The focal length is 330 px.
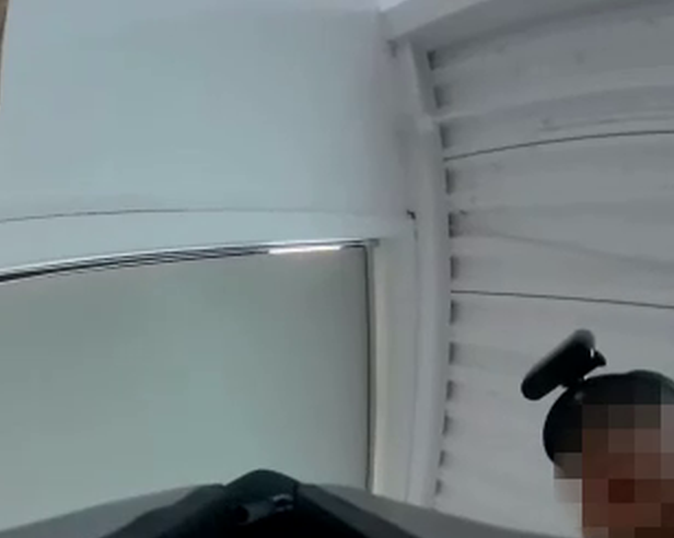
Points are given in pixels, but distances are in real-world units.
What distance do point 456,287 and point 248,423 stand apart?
1284mm

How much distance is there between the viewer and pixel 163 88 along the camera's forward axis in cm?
76.1

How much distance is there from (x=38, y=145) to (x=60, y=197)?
0.436ft

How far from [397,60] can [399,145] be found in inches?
18.99

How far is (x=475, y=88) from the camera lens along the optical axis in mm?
1642

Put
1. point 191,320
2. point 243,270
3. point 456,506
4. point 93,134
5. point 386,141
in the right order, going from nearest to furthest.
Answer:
point 93,134 → point 191,320 → point 243,270 → point 386,141 → point 456,506

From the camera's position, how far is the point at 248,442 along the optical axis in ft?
3.578

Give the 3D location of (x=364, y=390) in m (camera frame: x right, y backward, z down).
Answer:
(0.159, -1.664, 0.628)

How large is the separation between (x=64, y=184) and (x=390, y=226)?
1285 millimetres

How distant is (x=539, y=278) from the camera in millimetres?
1529

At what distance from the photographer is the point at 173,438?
2.831ft

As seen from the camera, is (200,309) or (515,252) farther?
(515,252)

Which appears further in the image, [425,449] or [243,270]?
[425,449]

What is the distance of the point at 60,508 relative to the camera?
55.4 cm

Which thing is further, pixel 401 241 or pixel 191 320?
pixel 401 241

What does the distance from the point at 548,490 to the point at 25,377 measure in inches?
90.73

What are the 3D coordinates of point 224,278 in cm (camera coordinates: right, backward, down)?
(-37.3, -105.5, 2.7)

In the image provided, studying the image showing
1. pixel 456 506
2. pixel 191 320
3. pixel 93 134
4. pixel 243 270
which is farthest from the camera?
pixel 456 506

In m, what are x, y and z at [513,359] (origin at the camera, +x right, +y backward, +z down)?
(0.913, -1.607, 0.431)

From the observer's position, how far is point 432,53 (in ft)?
5.756

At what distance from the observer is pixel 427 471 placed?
172.7cm

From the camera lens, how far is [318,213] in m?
1.182

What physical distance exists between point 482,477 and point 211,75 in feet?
7.496
